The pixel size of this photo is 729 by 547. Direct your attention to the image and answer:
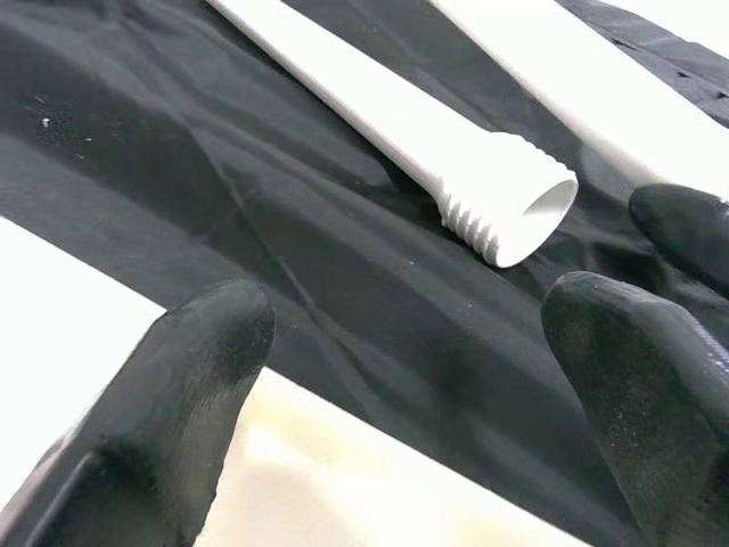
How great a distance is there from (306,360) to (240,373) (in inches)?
1.70

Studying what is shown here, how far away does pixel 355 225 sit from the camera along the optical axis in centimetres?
15.1

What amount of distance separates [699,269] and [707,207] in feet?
0.066

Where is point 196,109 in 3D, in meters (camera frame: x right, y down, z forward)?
(-0.063, -0.060, 0.168)

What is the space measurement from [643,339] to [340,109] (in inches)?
5.79

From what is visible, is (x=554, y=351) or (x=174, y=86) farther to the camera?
(x=174, y=86)

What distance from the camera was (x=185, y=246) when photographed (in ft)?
0.444

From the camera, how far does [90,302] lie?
0.116m

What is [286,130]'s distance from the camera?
0.578 feet

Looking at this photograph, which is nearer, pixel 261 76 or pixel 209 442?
pixel 209 442

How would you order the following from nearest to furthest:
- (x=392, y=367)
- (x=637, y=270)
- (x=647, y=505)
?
(x=647, y=505), (x=392, y=367), (x=637, y=270)

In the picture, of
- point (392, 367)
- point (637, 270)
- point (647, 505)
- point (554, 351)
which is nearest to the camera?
point (647, 505)

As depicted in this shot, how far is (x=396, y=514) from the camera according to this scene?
10.2 centimetres

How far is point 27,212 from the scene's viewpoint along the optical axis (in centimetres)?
12.9

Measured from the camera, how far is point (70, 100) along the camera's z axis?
15.8cm

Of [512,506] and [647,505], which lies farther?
[512,506]

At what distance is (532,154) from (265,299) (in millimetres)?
111

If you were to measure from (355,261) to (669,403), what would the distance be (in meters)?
0.094

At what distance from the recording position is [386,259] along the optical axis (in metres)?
0.144

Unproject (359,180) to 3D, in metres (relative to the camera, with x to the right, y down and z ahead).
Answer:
(-0.004, -0.033, 0.167)

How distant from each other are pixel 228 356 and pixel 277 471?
4.2cm

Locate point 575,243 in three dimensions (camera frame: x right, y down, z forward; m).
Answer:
(0.076, -0.011, 0.170)

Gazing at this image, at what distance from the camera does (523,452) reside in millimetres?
116
